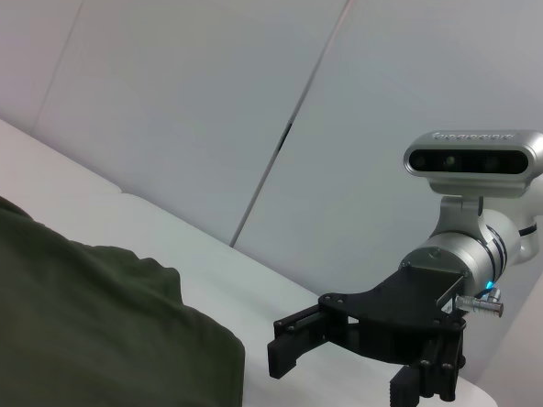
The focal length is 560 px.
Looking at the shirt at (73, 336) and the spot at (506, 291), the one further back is the spot at (506, 291).
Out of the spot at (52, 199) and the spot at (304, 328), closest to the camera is the spot at (304, 328).
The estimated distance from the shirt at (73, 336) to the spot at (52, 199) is 12.3 inches.
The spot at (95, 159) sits 35.2 inches from the camera.
